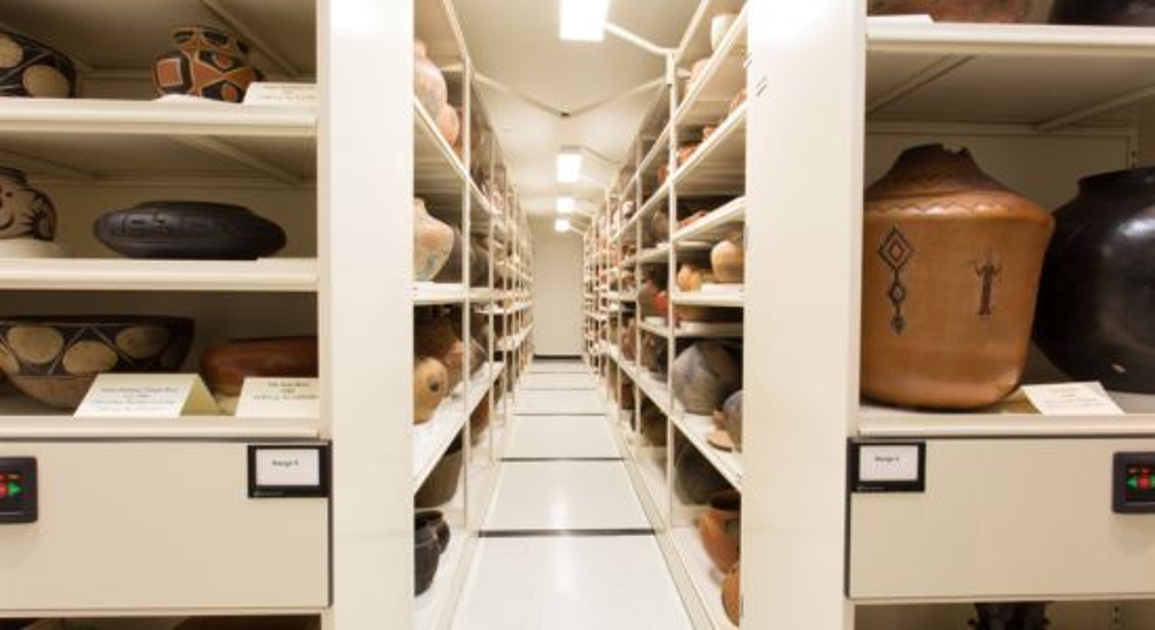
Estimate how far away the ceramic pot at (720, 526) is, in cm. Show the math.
Edge pixels: (725, 491), (723, 573)
Physical size ≈ 26.7 cm
Apparent size = sqrt((725 - 723)^2 + (573 - 491)^2) = 82 px
Focal length ≈ 570 px
Distance from the camera = focal length * physical size / apparent size = 570 * 26.7 / 82 = 185.6 cm
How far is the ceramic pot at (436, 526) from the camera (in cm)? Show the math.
Edge pixels: (440, 511), (440, 549)
Physical size ≈ 13.5 cm
Apparent size = 549 - 511 = 38 px
Distance from the camera = focal length * physical size / apparent size = 570 * 13.5 / 38 = 202.5 cm
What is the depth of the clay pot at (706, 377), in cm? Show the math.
Edge pixels: (706, 340), (706, 415)
Physical size ≈ 29.5 cm
Apparent size = 415 - 340 = 75 px
Distance from the camera = focal length * physical size / apparent size = 570 * 29.5 / 75 = 224.2 cm
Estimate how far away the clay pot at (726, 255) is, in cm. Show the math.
Edge pixels: (732, 233), (732, 283)
Physical size ≈ 16.1 cm
Apparent size = 283 - 233 = 50 px
Distance from the camera = focal length * physical size / apparent size = 570 * 16.1 / 50 = 183.5 cm
